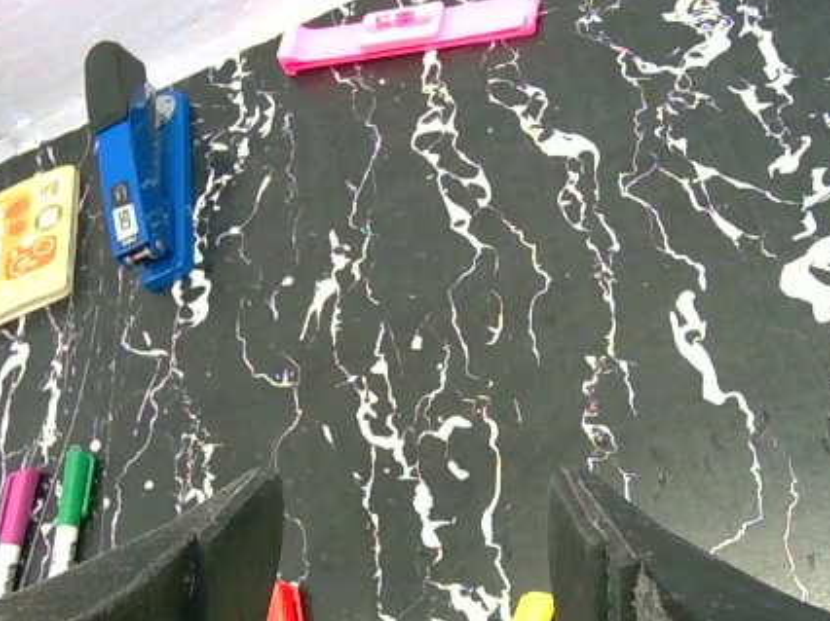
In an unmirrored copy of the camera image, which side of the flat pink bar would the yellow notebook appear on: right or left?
left
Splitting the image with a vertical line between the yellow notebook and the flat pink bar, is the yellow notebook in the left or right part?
left
